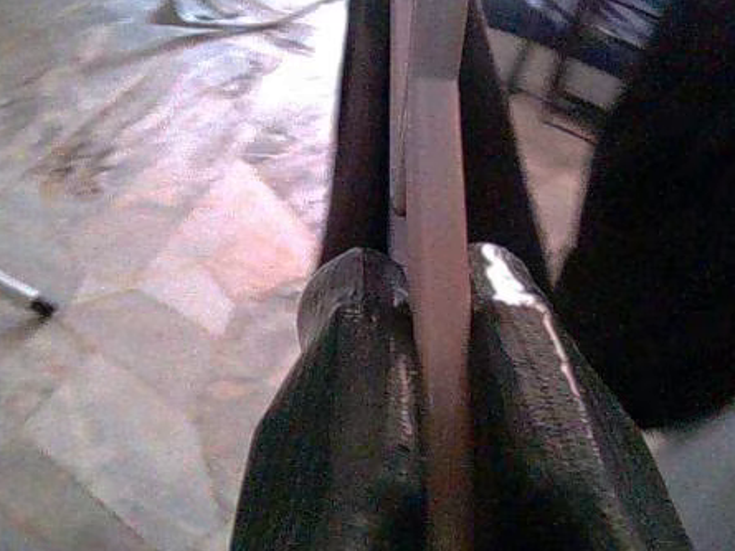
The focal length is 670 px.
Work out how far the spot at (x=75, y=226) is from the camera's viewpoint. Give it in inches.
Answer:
43.8 inches
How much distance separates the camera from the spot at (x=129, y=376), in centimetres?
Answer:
94.3 centimetres
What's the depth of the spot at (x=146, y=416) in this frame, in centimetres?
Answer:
90.8 centimetres
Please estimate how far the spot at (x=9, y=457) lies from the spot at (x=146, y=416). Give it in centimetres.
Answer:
16.5 centimetres
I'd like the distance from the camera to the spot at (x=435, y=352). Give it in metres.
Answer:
0.070 metres
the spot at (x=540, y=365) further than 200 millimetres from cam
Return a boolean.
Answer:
False
